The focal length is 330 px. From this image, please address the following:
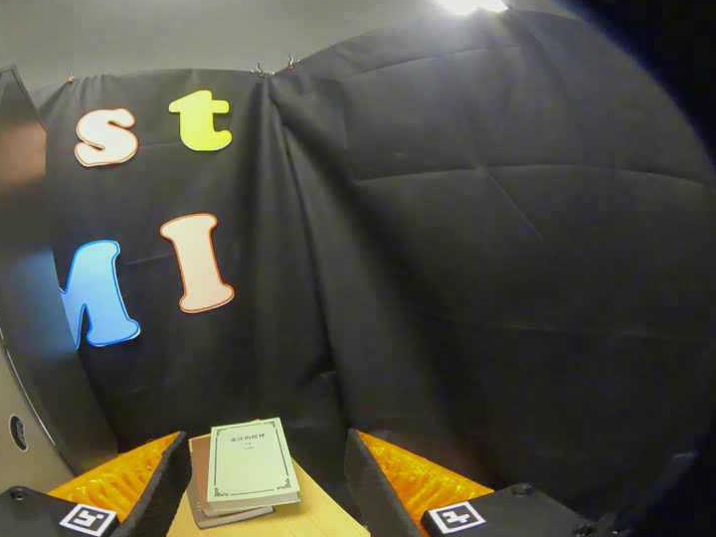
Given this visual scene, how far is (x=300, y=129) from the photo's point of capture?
930mm

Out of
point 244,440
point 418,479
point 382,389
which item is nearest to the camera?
point 418,479

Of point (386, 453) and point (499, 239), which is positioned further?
point (499, 239)

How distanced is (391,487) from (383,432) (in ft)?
2.79

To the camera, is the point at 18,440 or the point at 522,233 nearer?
the point at 18,440

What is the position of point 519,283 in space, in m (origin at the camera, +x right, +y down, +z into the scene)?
(0.361, 0.025, 0.638)

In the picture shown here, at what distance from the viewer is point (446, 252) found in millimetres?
726

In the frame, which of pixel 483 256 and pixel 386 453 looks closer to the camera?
pixel 386 453

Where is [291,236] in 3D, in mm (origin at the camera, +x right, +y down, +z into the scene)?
(-195, -112, 941)

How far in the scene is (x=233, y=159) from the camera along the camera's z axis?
3.018 feet

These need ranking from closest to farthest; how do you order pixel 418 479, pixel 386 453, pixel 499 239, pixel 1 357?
pixel 418 479
pixel 386 453
pixel 1 357
pixel 499 239

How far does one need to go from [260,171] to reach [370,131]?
0.39 meters

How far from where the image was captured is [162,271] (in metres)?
0.74

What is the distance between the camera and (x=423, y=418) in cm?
76.3

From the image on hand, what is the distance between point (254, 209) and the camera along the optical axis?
94.1 cm

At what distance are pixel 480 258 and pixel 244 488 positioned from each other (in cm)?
71.3

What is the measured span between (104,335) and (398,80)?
1123 millimetres

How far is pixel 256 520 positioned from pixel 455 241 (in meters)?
0.81

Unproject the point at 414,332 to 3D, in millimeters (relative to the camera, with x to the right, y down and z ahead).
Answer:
(148, 178, 789)

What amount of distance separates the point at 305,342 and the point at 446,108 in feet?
2.77

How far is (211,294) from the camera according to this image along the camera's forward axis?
2.730 feet

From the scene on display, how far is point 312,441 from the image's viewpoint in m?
0.90

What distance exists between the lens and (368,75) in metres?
0.80
